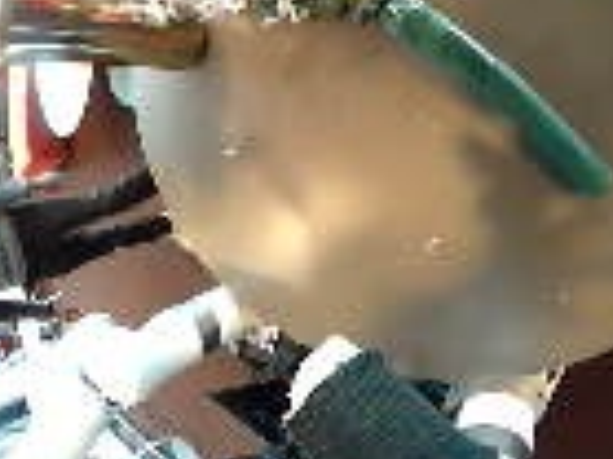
[request] How far is the surface at (469,161) from where the picture was taken?
[reply] Around 30.4 cm.
[request] camera distance: the surface at (125,359) less than the vase near (108,37)?
[reply] no
[request] Check the photo: how much farther is the surface at (227,403) than the surface at (496,280)?
[reply] 17.8 cm behind.
[request] Of the surface at (143,191) and the surface at (297,130), which one is farther from the camera?
[reply] The surface at (143,191) lies farther out.
